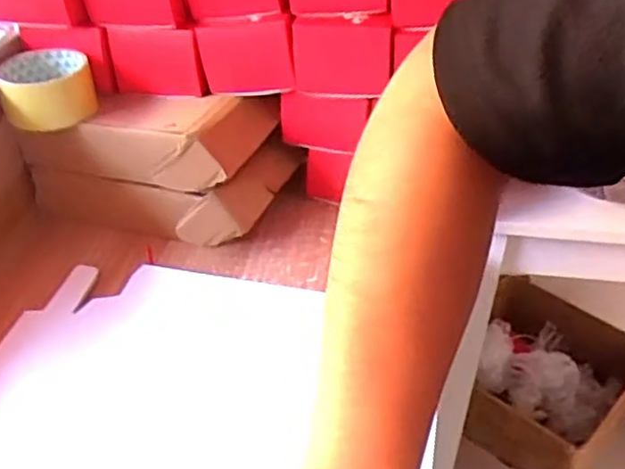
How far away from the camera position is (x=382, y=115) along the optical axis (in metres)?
0.308

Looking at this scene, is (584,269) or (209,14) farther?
(584,269)

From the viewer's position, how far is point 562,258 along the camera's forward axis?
29.89 inches

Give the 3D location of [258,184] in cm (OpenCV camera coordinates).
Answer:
(-5.2, -4.8, 62.6)

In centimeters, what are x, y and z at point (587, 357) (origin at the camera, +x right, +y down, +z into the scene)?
(51.7, 23.2, 123.3)

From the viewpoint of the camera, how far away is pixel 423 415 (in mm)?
293

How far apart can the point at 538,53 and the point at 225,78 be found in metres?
0.433

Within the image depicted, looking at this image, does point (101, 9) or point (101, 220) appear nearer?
point (101, 9)

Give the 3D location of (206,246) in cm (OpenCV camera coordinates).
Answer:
(-10.3, 1.2, 63.6)

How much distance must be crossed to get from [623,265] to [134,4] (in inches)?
23.50

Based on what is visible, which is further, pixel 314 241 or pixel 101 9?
pixel 314 241

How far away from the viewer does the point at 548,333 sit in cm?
124.3

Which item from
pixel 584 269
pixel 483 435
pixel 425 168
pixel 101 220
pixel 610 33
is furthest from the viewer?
pixel 483 435

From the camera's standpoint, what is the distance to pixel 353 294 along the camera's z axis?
0.967 ft

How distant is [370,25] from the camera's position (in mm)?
579

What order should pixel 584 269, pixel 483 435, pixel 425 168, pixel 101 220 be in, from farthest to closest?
pixel 483 435, pixel 584 269, pixel 101 220, pixel 425 168

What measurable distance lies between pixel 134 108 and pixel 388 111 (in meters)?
0.380

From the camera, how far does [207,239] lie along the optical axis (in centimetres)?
62.9

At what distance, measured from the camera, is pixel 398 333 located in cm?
29.4

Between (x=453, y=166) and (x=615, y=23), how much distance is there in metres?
0.085

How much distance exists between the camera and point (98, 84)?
62.3 centimetres

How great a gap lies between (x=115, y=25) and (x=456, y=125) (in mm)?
434

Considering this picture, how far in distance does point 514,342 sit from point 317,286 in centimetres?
71.3
